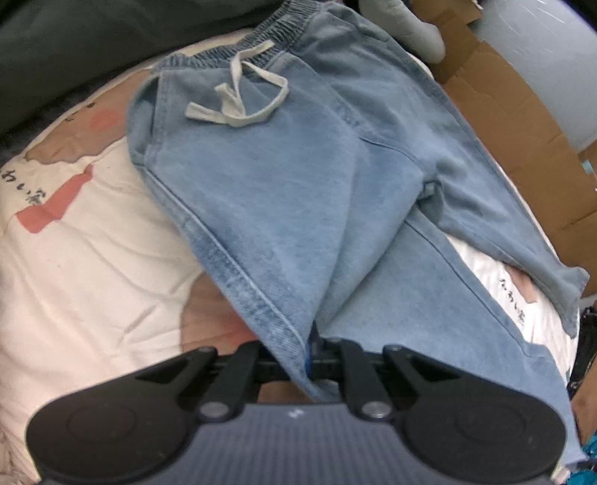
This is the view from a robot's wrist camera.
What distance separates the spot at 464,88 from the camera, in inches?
Maybe 21 inches.

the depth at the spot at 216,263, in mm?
Roughly 131 millimetres.

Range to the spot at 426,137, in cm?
About 36 centimetres.

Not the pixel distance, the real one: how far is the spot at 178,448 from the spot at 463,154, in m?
Straight line: 0.56 metres.

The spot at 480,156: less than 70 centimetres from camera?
yes

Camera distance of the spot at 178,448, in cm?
I'd say 4 centimetres.

